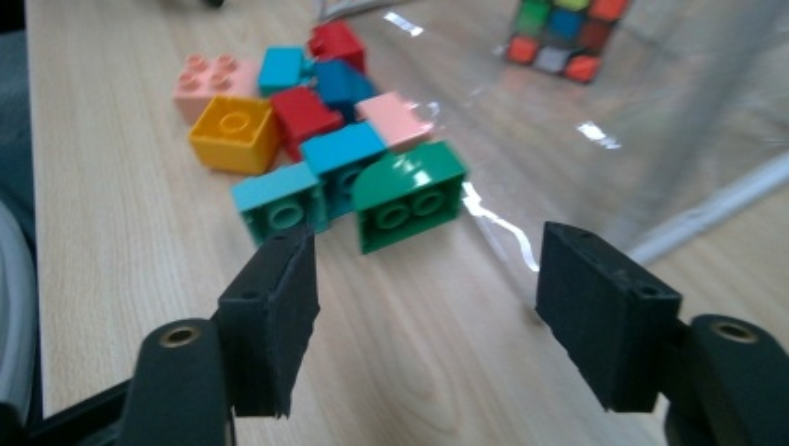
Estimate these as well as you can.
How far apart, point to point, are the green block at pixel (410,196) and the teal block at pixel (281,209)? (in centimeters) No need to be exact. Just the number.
5
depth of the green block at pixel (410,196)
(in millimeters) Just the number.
165
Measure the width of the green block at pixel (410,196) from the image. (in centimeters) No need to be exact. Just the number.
5
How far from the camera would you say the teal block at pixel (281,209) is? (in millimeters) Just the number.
158
